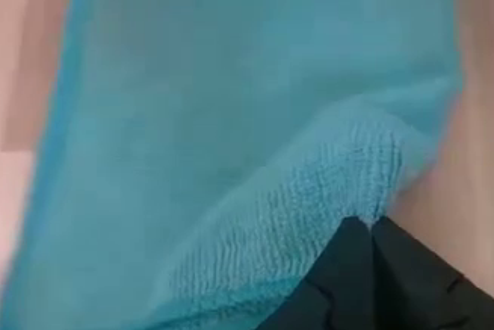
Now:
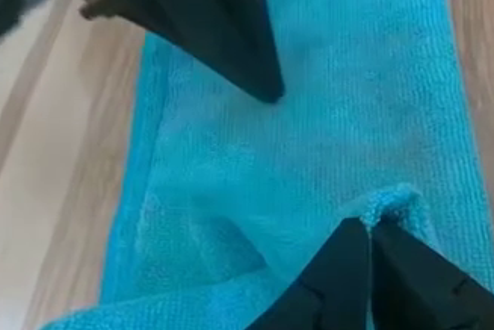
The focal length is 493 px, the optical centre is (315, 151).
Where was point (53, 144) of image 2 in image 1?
out of view
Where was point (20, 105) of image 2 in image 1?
out of view
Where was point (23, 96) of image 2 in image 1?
out of view
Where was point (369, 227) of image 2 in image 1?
on the gripper
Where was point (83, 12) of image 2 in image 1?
out of view
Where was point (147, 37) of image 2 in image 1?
out of view
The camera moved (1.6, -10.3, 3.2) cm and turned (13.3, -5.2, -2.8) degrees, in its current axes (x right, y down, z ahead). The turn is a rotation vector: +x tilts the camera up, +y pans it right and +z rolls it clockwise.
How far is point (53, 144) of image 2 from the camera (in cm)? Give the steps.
Match in image 1: out of view, so can't triangulate
Estimated depth: about 24.3 cm
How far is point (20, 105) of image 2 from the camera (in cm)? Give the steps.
Match in image 1: out of view, so can't triangulate
Estimated depth: about 26.4 cm
